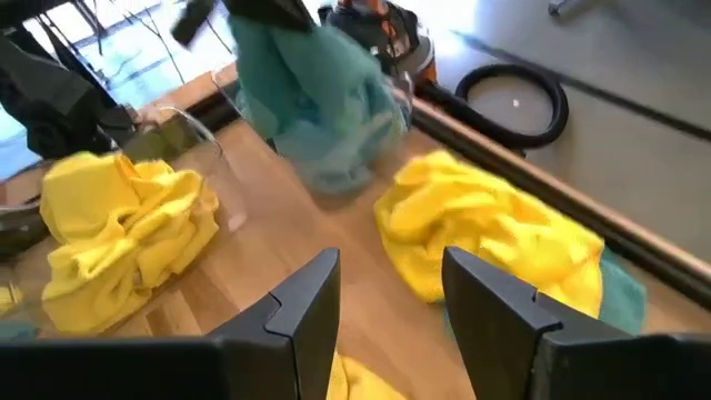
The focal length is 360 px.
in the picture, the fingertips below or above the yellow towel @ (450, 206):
below
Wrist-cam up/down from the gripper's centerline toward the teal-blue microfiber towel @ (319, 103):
up
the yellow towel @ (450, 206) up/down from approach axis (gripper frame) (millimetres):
75 down
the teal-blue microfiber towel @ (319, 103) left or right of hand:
left
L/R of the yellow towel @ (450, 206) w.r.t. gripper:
right
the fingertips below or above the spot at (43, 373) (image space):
above
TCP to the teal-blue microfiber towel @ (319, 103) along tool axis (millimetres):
292
